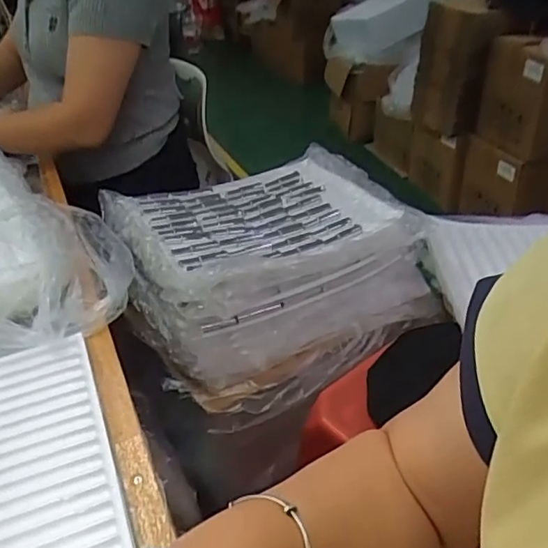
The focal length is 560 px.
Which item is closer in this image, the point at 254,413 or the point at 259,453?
the point at 254,413

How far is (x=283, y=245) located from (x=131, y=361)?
0.308m

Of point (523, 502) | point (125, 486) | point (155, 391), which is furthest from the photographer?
point (155, 391)

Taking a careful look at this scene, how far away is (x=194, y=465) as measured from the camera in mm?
952

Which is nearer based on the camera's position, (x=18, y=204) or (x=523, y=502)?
(x=523, y=502)

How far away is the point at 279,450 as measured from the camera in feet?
3.190

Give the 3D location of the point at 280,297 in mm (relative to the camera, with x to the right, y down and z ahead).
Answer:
(11, 37, 886)

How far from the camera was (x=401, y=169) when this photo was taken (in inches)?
107.08

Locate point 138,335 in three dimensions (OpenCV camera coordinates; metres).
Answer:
(-0.230, 0.104, 0.943)

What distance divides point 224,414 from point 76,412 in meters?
0.321

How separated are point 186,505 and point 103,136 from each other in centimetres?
67.7

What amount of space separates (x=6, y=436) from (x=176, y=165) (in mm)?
745

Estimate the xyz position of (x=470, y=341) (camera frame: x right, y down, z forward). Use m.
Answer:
(0.105, 0.036, 0.298)

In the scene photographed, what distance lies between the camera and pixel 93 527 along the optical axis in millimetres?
435

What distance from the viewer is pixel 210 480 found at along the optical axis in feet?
3.159

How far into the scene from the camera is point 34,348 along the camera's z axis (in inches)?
22.99

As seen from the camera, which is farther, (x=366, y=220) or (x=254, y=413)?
(x=366, y=220)

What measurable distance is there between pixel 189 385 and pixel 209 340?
0.085 metres

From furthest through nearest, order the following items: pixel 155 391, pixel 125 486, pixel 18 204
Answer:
pixel 155 391 → pixel 18 204 → pixel 125 486

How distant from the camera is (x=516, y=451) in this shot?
0.814 ft

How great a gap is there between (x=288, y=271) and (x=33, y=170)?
0.515m

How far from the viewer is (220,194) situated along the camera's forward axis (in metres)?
1.055

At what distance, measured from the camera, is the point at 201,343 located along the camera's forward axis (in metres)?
0.829
